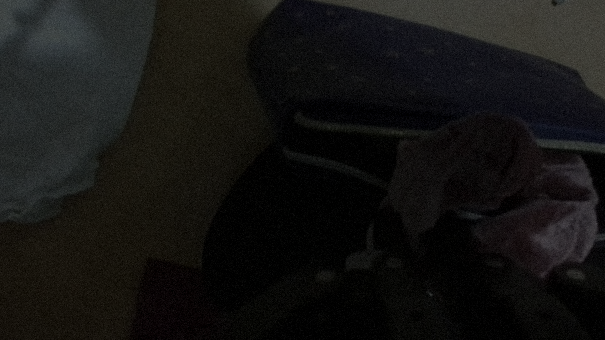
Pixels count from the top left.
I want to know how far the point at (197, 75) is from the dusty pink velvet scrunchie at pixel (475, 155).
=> Approximately 0.182 m.
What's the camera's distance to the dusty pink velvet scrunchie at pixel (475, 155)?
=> 0.145 m or so.
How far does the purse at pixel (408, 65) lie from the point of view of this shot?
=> 0.201 m from the camera.
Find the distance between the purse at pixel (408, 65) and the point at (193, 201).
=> My estimate is 0.168 m.
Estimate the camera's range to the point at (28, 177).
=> Somewhere near 0.292 m.
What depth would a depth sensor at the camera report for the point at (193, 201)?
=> Approximately 0.310 m.
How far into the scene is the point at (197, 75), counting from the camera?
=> Approximately 0.282 m.
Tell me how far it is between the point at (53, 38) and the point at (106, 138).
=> 0.058 m or so.
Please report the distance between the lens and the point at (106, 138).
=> About 0.275 m from the camera.
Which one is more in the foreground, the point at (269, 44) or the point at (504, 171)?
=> Closer: the point at (504, 171)
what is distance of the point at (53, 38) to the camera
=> Approximately 0.270 m.
